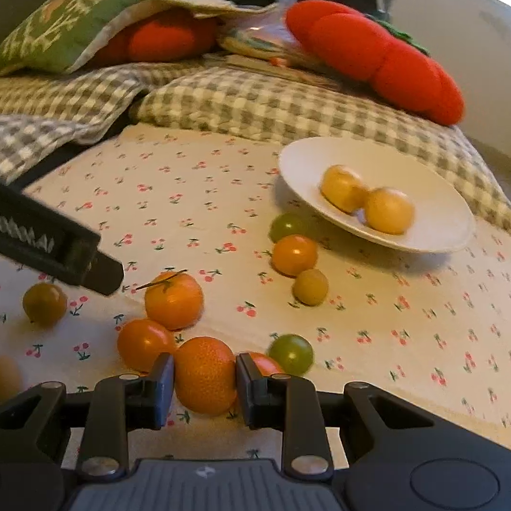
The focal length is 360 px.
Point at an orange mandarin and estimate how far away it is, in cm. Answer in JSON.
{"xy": [204, 376], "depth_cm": 13.5}
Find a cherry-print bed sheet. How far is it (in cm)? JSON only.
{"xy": [421, 337], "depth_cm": 23.1}
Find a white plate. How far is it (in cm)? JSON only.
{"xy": [441, 237], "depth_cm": 27.3}
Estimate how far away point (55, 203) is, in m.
0.341
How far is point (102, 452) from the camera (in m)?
0.061
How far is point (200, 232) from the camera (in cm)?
30.9
